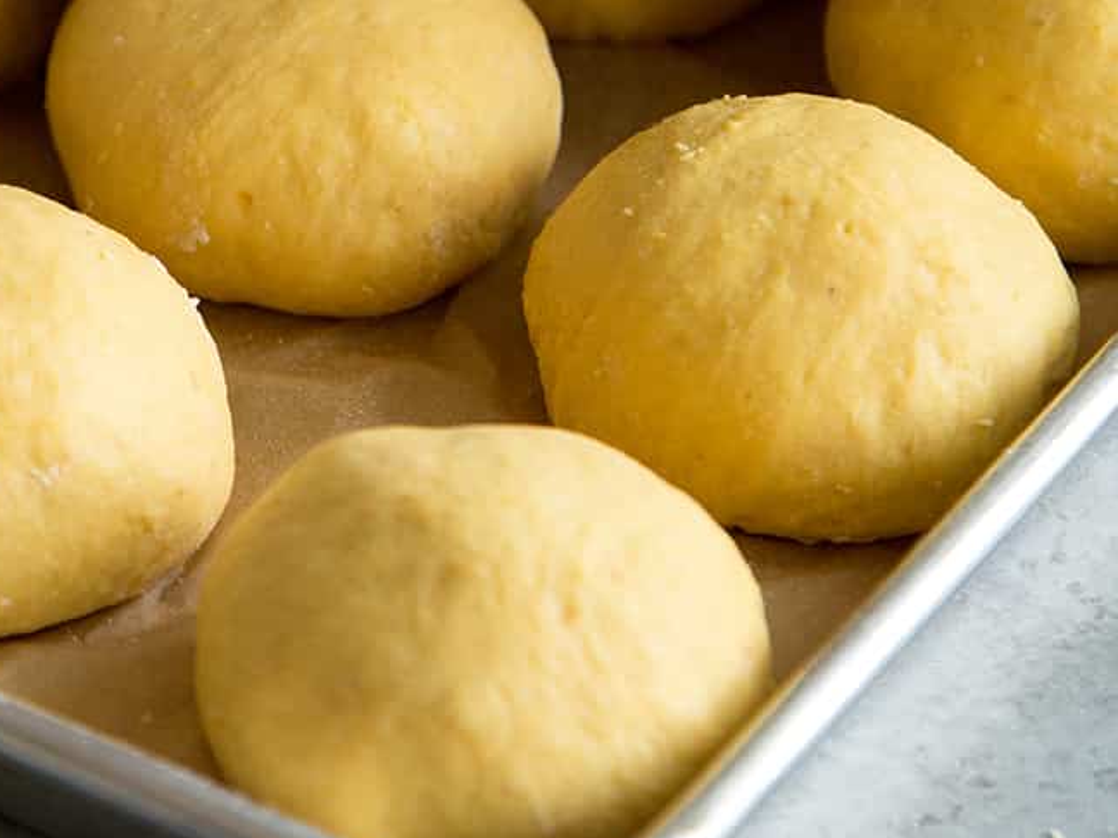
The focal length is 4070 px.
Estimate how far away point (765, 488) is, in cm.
65.6
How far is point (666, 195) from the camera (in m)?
0.681
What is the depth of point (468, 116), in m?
0.723
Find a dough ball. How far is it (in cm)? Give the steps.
Pixel: (477, 644)
Edges: (197, 644), (765, 644)
Size in pixels = 765 - 197 = 568 px
Actual size ≈ 8.3 cm
Distance = focal length · actual size / size in pixels = 4070 · 8.3 / 568 = 59.5 cm
